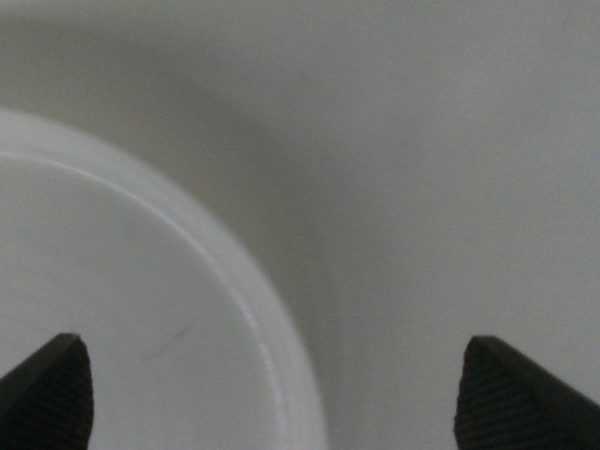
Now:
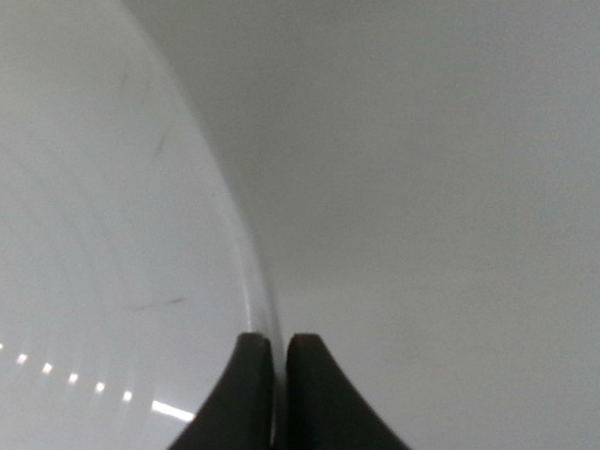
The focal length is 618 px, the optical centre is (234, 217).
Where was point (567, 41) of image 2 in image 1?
out of view
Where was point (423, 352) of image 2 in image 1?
[181, 358]
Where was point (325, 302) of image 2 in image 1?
[54, 308]
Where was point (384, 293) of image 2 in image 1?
[124, 290]
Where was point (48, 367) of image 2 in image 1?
out of view
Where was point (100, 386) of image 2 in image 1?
out of view
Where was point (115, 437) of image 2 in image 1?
out of view
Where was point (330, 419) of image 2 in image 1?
on the gripper
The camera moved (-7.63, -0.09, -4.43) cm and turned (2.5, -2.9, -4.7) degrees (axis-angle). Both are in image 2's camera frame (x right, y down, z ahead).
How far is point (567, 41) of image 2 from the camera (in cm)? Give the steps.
Match in image 1: out of view, so can't triangulate
Depth by eye ≈ 20.6 cm
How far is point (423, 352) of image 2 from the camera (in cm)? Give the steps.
Match in image 1: (181, 358)
Lens distortion: small
With the camera's turn undone = (181, 358) rotated by (-2.5, 2.9, 4.7) degrees = (199, 383)
Parallax in x = 199 − 423 = -224 px
Pixels from centre = 199 − 234 = -35 px
Depth = (focal length × move right − pixels from centre × move ahead) / parallax = (618 × (-7.63) − (-35) × (-4.43)) / (-224) = (-4715.34 − 155.05) / (-224) = -4870.39 / (-224) = 21.7 cm
